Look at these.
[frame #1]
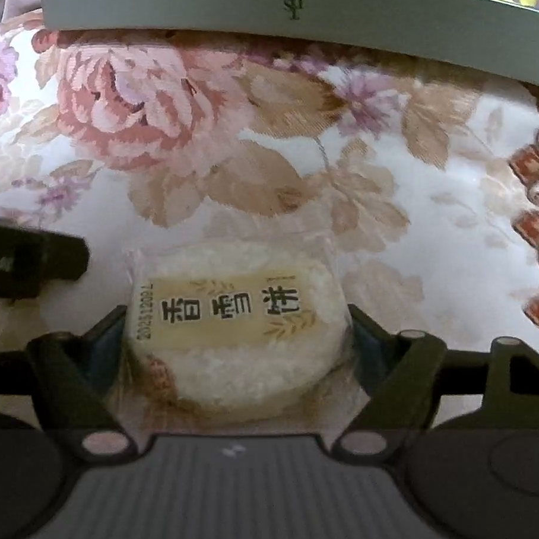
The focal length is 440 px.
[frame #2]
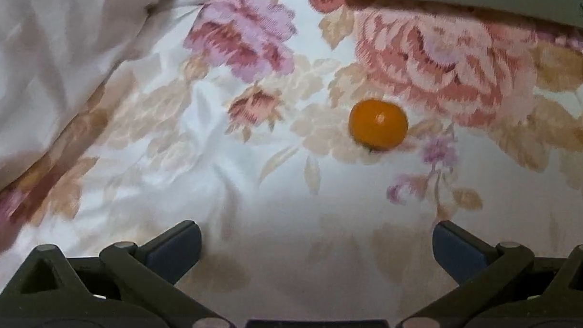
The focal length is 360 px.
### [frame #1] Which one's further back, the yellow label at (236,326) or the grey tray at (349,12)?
grey tray

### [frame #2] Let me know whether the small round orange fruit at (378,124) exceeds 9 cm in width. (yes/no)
no

